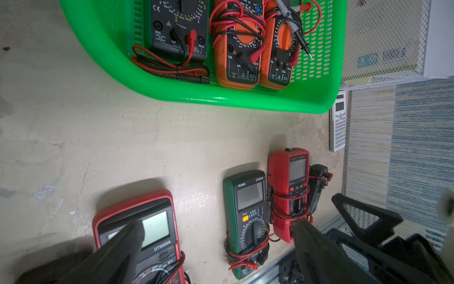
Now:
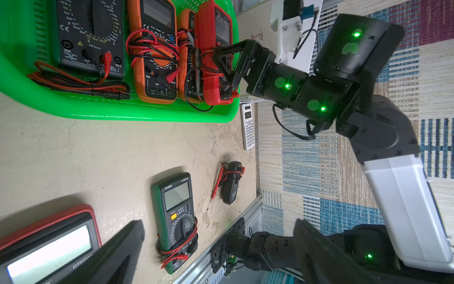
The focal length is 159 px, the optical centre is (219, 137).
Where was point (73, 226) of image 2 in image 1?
[156, 209]
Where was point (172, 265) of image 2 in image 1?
[240, 271]
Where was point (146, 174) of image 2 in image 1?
[219, 167]
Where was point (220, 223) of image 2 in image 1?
hidden
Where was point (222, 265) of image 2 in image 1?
[291, 283]
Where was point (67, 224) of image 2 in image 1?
[151, 207]
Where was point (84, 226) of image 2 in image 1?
[164, 212]
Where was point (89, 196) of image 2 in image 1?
[169, 182]
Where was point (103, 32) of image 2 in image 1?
[189, 9]
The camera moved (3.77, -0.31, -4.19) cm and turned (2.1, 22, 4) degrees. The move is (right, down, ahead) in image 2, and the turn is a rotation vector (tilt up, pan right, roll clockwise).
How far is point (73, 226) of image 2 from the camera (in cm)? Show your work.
Same point in image 1: (156, 209)
Lens distortion: small, but non-square pixels can throw off triangulation
Depth ≈ 18.9 cm
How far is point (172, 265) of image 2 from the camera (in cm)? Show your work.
Same point in image 1: (240, 271)
Lens distortion: small, but non-square pixels can throw off triangulation
Depth ≈ 30.3 cm
